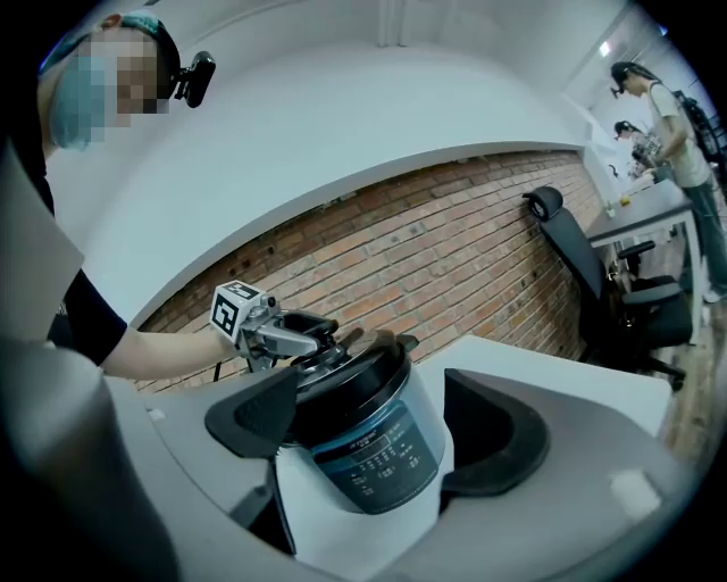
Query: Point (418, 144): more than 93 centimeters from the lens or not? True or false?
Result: false
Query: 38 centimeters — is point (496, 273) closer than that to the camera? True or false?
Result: false
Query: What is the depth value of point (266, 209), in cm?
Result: Maybe 48.5 centimeters.
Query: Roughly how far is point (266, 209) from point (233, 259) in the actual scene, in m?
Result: They're about 0.292 meters apart.
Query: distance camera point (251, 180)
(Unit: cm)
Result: Roughly 49.7 centimeters.
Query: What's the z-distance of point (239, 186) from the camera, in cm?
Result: Approximately 49.4 centimeters.
